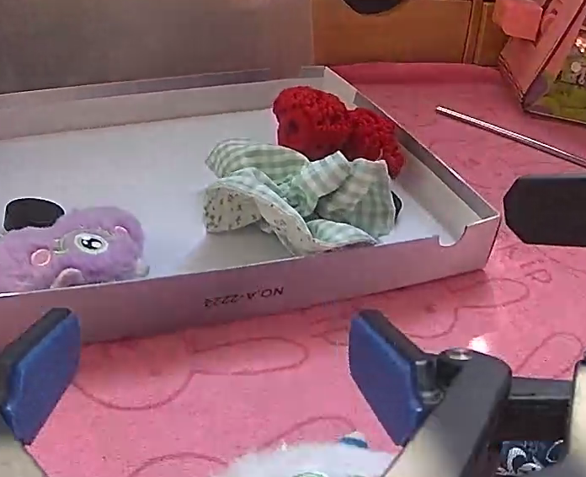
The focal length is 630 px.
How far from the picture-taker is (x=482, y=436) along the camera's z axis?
3.22 inches

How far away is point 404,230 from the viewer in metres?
0.361

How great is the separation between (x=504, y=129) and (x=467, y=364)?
0.441m

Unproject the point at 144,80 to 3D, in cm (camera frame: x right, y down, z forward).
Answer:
(-10.6, -11.4, 43.6)

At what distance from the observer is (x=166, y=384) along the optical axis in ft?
0.836

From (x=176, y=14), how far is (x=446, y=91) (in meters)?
0.269

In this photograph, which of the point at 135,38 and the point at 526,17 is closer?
the point at 135,38

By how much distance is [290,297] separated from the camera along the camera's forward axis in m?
0.291

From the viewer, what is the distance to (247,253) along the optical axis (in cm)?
32.8

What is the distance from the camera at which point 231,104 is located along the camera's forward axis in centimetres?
47.1

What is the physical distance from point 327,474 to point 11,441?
0.126 meters

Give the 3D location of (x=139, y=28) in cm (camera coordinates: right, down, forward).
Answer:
(-11.5, -15.8, 44.8)

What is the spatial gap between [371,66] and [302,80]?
0.352ft

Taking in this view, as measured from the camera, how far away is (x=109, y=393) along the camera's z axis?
9.67 inches

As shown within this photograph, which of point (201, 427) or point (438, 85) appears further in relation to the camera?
point (438, 85)

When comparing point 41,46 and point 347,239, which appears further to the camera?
point 41,46

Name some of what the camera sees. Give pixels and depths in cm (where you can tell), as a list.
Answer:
- black round cap (30, 215)
- green checked cloth (293, 198): 31.8 cm
- silver box (199, 299): 27.2 cm
- purple plush (64, 249): 26.0 cm

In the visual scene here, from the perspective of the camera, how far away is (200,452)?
229mm
